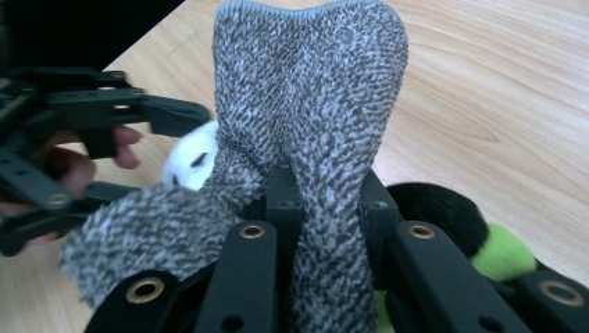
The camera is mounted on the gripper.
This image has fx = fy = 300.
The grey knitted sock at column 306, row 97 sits 9.3 cm from the camera.
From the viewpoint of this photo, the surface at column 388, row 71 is 9.0 cm away.
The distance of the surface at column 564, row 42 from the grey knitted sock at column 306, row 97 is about 24.8 cm.
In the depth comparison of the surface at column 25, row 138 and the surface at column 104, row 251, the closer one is the surface at column 104, row 251.
